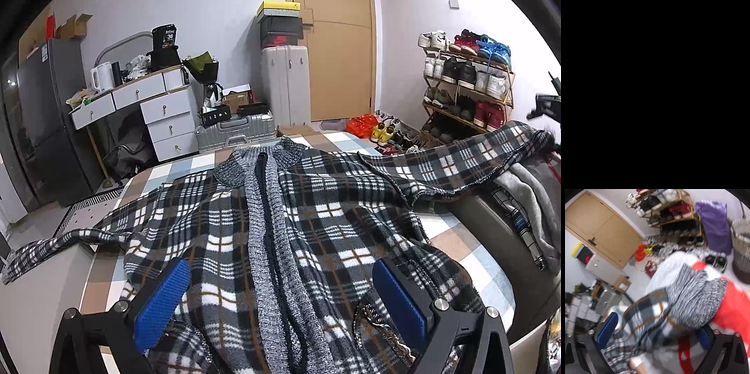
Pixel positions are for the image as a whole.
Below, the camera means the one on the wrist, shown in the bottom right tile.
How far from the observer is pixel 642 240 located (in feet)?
6.329

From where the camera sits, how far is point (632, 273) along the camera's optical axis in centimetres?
150.6

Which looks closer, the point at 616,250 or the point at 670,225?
the point at 670,225

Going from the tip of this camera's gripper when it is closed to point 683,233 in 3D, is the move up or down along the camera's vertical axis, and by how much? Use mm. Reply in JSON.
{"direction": "up", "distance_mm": 613}

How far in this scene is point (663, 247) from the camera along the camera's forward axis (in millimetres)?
1235

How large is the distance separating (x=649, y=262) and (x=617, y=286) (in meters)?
0.632

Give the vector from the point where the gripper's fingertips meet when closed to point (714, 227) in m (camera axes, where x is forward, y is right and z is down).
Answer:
(0.437, 0.526, -0.547)

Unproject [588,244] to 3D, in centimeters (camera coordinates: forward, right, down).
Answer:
(120.4, -133.1, -76.5)

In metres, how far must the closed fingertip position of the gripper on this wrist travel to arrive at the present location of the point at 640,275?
1.235

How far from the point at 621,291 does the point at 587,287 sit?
782 millimetres

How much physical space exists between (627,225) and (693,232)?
1.485 m

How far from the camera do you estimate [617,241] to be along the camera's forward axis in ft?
5.191

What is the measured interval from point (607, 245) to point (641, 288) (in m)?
1.209

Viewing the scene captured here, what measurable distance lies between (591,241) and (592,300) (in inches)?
45.39

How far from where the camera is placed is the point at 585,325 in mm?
1210

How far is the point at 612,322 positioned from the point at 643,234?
2095 mm

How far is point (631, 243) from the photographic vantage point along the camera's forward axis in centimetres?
180.5

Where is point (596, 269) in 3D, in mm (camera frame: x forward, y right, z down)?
(1124, -950, -210)

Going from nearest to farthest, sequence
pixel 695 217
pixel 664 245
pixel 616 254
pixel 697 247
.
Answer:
1. pixel 695 217
2. pixel 697 247
3. pixel 664 245
4. pixel 616 254

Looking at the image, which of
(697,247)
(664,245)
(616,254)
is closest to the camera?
(697,247)

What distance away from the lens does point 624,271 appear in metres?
1.751

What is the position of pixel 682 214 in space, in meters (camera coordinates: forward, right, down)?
(0.660, 0.248, -0.671)

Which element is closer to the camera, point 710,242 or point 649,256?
point 710,242

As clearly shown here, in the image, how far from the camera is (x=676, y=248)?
42.95 inches

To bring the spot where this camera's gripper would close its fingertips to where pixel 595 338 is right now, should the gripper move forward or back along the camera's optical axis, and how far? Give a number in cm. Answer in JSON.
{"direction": "back", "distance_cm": 7.5}

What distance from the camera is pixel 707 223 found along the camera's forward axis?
22.93 inches
